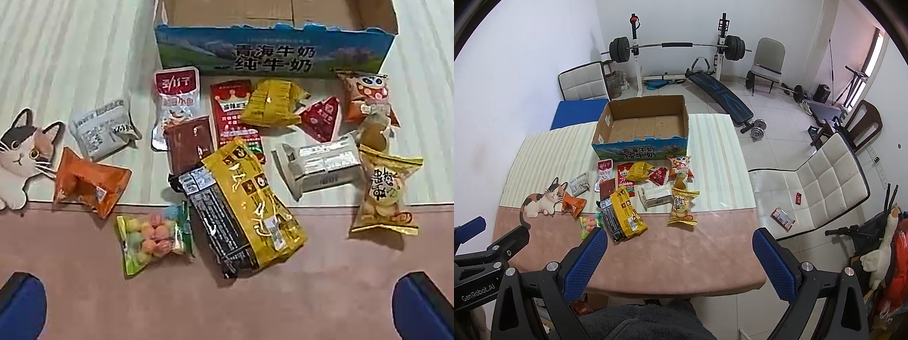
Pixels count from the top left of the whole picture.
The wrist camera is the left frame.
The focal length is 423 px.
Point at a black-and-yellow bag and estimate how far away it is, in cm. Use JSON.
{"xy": [245, 217], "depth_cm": 50.1}
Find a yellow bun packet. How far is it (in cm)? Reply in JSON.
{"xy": [385, 192], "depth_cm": 50.0}
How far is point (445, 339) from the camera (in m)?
0.086
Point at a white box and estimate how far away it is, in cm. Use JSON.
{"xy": [322, 166], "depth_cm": 53.5}
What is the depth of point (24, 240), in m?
0.524
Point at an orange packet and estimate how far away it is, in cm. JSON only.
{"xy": [91, 183], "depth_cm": 52.1}
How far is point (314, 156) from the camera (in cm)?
54.2
